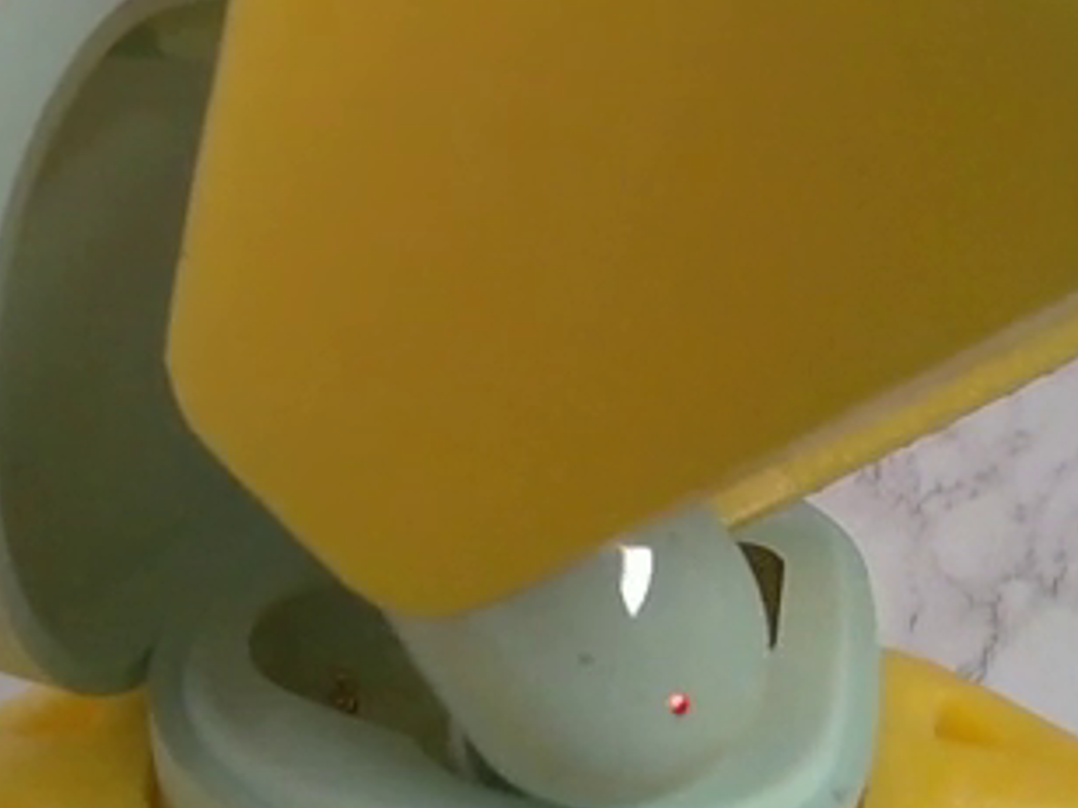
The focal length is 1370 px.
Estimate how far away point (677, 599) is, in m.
0.059
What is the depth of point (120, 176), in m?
0.081
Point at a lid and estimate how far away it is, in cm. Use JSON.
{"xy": [36, 498], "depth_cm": 7.5}
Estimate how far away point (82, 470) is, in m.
0.079
